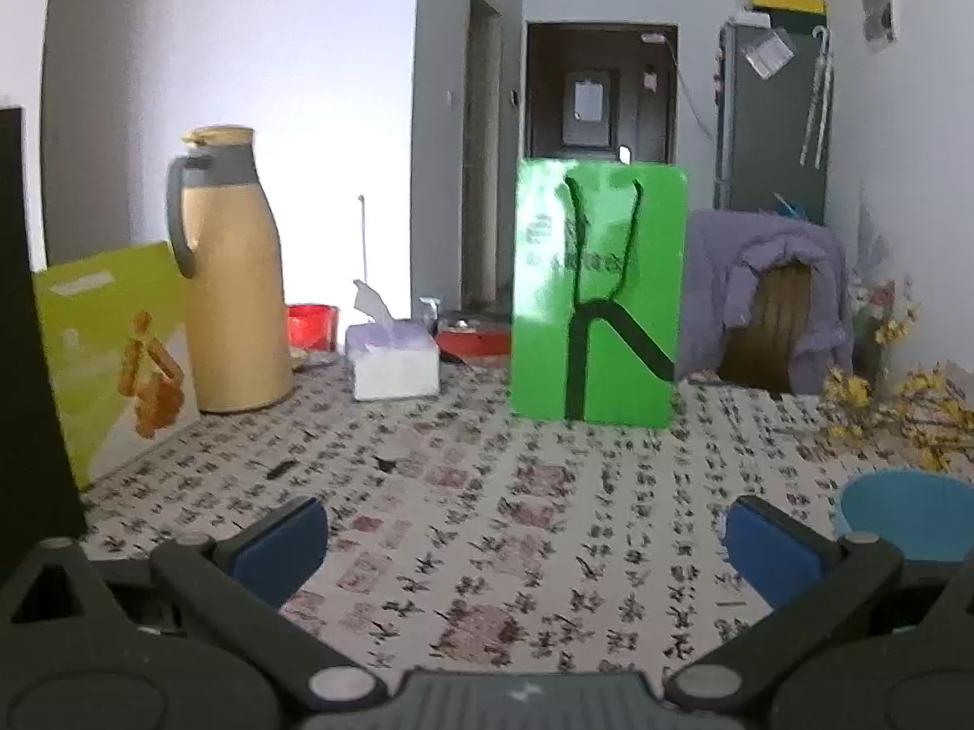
Prompt: Name the wider object in real life: the tissue box at pixel (392, 361) or the glossy green paper bag at pixel (597, 228).
Response: The glossy green paper bag.

Prompt: State whether the tissue box at pixel (392, 361) lies to the right or left of the glossy green paper bag at pixel (597, 228) as seen in the image.
Response: Left.

Prompt: For reaching the blue bowl at pixel (933, 516), does the tissue box at pixel (392, 361) go up or down in the picture?
Response: Down.

Prompt: Suppose the blue bowl at pixel (933, 516) doesn't move. Would the glossy green paper bag at pixel (597, 228) have to travel farther from the camera or closer to the camera to reach it?
Response: Closer.

